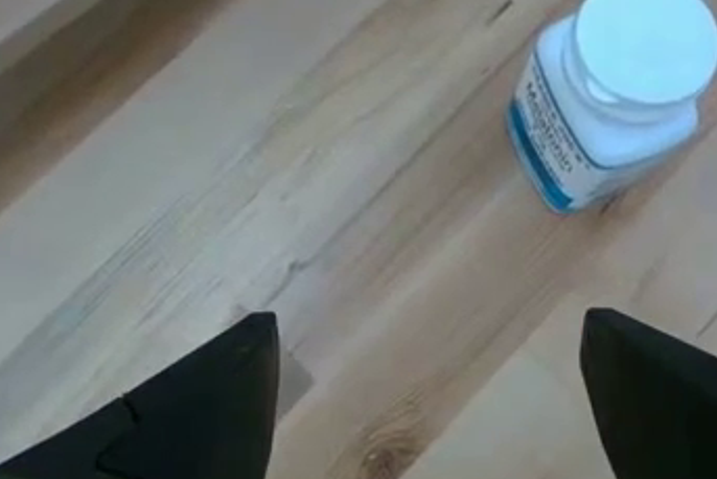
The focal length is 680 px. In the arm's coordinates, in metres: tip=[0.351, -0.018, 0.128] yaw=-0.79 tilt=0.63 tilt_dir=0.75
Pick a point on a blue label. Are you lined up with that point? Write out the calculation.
Blue label: pixel (546, 141)
Going straight down, the gripper lands at: (390, 383)
Error right in the picture ≈ 0.050 m
Error up in the picture ≈ 0.076 m
Picture right, in the arm's axes = (cos(yaw), sin(yaw)) = (cos(-0.79), sin(-0.79)) = (0.704, -0.710)
Picture up, in the arm's axes = (-sin(yaw), cos(yaw)) = (0.710, 0.704)
Move = error right · picture right + error up · picture up = 0.050 · (0.704, -0.710) + 0.076 · (0.710, 0.704) = (0.089, 0.018) m
Goal = tip + move = (0.351, -0.018) + (0.089, 0.018) = (0.440, 0.000) m
Distance to move = √(0.089² + 0.018²) = 0.091 m
Lined up (within 0.02 m)? 0.091 ≥ 0.02, so no
